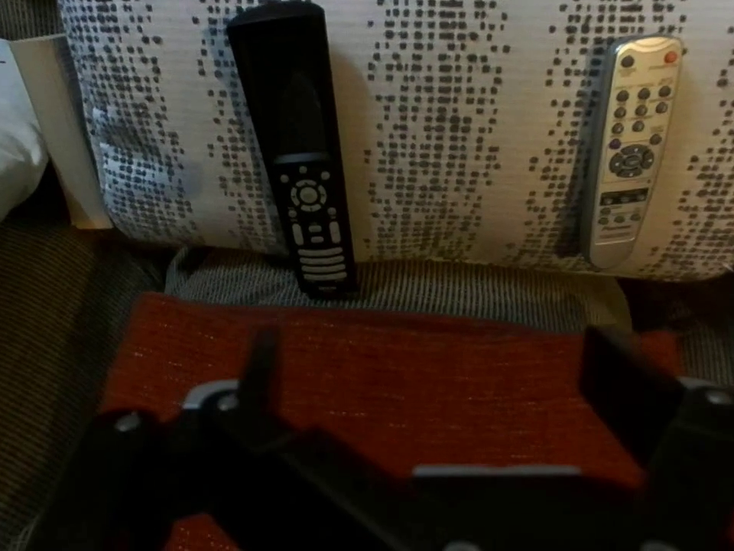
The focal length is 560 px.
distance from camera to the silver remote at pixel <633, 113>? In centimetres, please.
It's about 37.1cm away.
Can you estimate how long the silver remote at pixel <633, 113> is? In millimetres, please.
Approximately 170mm.
